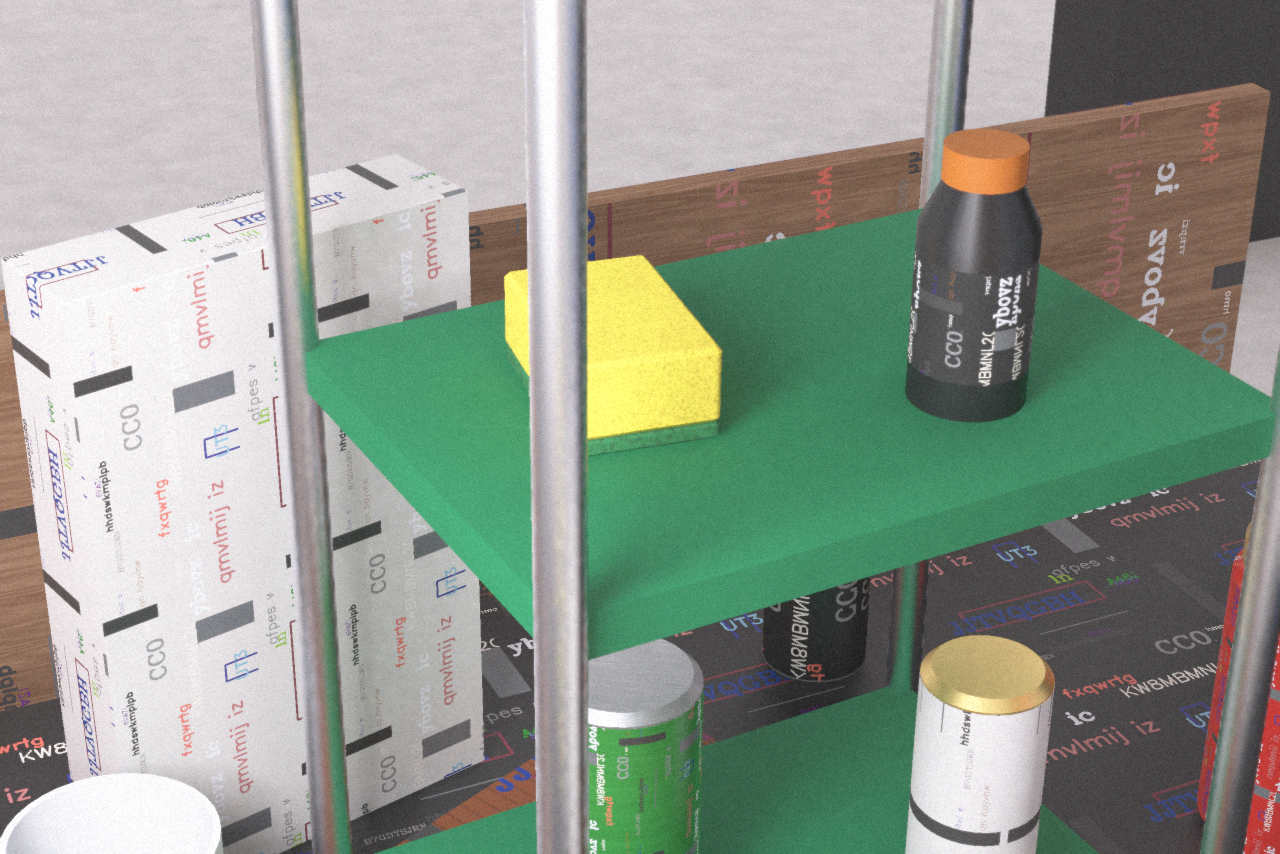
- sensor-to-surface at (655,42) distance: 4.56 m
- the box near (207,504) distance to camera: 0.93 m
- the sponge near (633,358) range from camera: 0.79 m
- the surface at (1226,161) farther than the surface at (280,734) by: 0.55 m
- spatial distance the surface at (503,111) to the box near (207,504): 3.33 m
